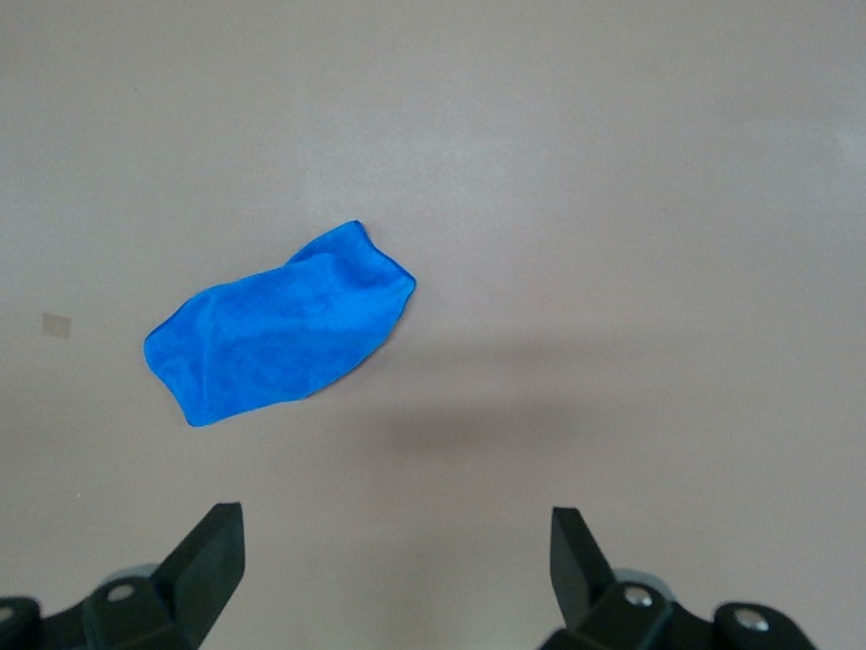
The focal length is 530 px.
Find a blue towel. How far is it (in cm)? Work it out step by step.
Location: (263, 339)
Endpoints: (166, 386), (406, 271)
Span in the image = √((406 - 166)² + (386 - 271)²) = 266 px
Real span ≈ 29.0 cm
Depth = focal length · real span / span in the image = 530 · 29.0 / 266 = 57.8 cm
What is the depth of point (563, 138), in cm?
52.9
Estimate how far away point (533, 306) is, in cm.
55.4
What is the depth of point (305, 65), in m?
0.520
